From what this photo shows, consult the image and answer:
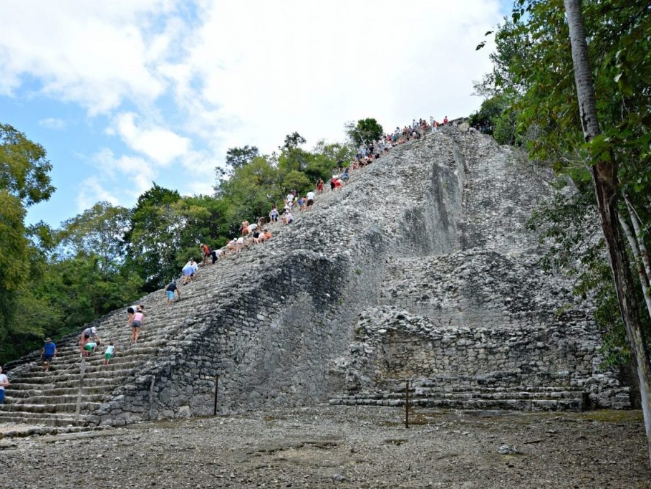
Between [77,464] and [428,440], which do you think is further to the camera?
[428,440]

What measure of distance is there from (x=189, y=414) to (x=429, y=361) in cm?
559

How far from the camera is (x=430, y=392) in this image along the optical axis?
9427 mm

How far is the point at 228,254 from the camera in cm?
1476

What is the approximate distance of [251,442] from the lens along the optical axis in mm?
5666

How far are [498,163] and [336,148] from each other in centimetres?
1249

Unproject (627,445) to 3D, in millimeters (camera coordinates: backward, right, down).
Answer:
(-5158, 3202, 2129)

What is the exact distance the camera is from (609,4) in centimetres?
436

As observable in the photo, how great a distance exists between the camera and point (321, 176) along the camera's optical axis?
30.2m

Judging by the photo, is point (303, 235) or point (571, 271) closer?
point (571, 271)

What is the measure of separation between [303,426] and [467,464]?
3019 mm

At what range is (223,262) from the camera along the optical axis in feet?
46.3

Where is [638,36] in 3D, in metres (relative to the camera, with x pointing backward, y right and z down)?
(-3.53, 2.27, -1.50)

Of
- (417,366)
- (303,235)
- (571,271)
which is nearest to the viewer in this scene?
(571,271)

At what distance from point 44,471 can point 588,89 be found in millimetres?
5751

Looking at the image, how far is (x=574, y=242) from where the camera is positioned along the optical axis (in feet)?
23.9

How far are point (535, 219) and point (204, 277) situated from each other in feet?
28.6

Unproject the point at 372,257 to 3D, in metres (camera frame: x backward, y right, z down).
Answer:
(-14.15, 1.39, 0.39)

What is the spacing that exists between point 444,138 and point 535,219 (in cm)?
1839

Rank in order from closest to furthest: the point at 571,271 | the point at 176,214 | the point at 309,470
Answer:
the point at 309,470 < the point at 571,271 < the point at 176,214

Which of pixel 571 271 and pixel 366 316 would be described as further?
pixel 366 316

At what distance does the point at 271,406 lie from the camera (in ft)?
31.3

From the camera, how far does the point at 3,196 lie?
9.88m
